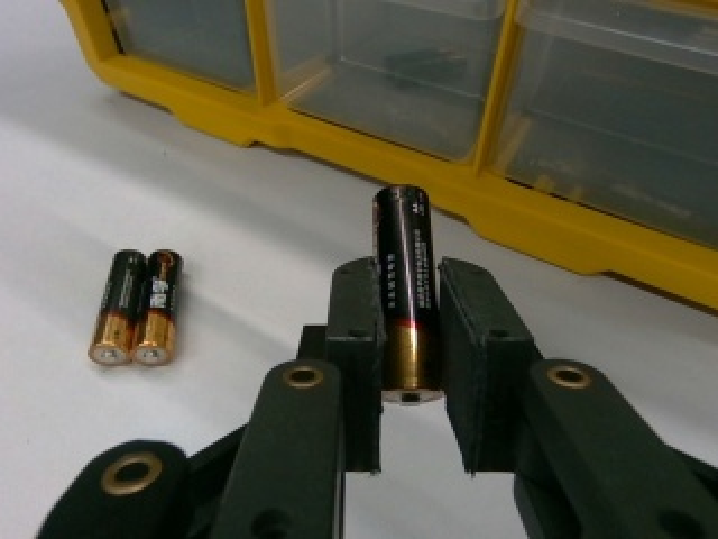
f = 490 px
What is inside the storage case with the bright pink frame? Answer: The frame is yellow, not pink; its contents aren't clear.
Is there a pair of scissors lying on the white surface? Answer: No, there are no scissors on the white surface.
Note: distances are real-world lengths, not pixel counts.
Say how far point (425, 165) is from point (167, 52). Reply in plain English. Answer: approx 17.3 cm
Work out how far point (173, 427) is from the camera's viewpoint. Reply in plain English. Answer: I'd say 16.0 cm.
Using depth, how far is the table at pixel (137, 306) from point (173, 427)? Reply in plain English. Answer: Roughly 5.1 cm.
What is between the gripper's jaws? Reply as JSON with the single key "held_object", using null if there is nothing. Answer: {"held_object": "battery"}
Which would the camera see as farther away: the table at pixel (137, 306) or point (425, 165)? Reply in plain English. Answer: Farther: point (425, 165)
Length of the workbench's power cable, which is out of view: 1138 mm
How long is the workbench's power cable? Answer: The workbench's power cable is 1138 mm long.
